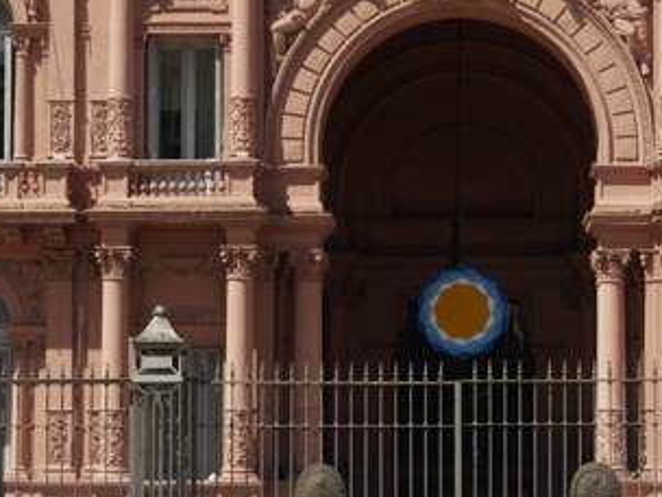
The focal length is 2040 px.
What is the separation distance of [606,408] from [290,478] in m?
5.19

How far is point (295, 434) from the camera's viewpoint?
3296 cm

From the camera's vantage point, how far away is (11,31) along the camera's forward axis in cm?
3342

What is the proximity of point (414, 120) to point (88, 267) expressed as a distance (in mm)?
10601

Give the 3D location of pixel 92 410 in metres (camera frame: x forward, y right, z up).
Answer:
(29.68, -3.45, -2.35)

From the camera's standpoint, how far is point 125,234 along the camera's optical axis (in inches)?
1278

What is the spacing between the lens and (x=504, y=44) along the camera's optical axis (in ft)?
131

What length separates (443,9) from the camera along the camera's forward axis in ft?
109

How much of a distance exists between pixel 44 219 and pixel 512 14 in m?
8.20

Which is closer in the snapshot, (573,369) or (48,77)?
(48,77)

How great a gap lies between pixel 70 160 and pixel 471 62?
427 inches

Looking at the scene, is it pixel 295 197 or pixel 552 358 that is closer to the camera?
pixel 295 197

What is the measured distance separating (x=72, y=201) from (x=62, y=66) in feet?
7.22

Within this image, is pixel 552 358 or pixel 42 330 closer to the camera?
pixel 42 330

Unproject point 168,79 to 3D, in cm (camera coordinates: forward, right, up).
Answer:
(3366, -265, 276)

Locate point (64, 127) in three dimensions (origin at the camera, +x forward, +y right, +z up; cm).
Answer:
(3308, -427, 194)

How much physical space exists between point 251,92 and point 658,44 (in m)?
6.57

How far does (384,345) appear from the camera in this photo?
40410 millimetres

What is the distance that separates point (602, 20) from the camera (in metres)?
32.8

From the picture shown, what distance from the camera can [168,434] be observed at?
67.4 feet

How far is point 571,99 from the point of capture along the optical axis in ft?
130
